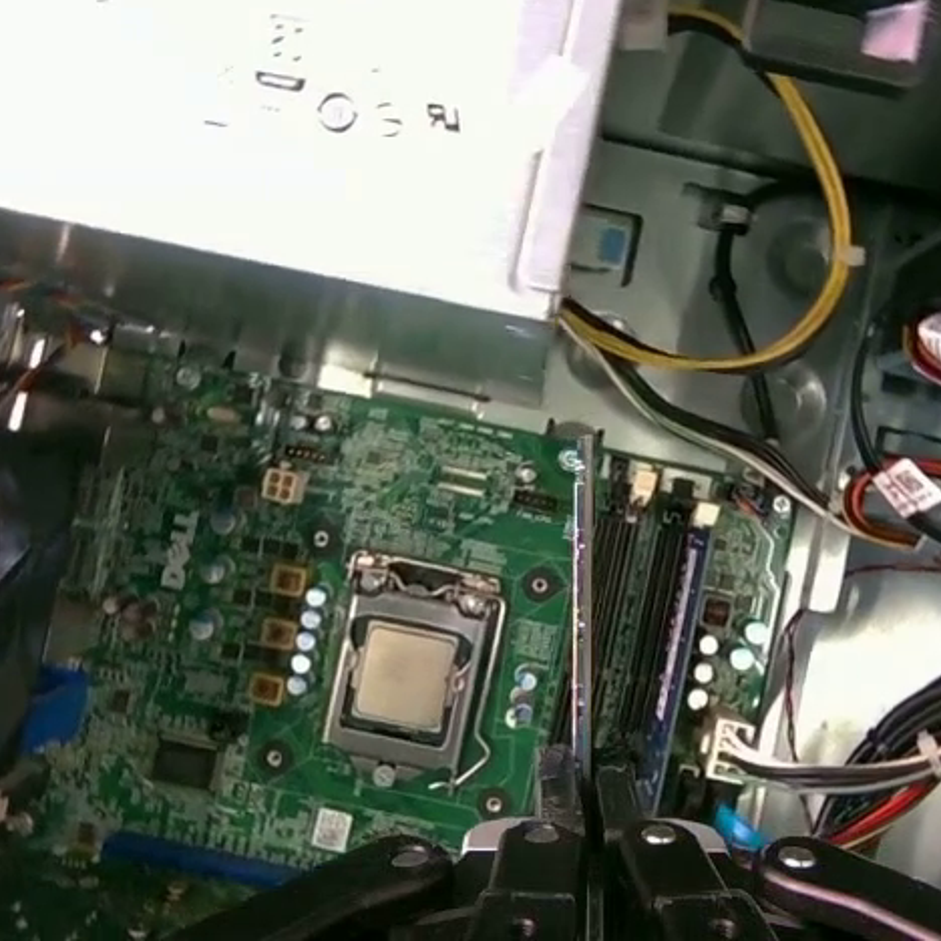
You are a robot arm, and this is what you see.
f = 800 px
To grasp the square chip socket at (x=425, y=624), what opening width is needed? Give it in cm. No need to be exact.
5 centimeters.
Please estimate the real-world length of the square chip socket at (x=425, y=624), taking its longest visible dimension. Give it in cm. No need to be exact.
7 centimeters.
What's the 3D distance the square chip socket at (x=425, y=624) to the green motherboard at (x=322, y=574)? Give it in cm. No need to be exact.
4 centimeters.
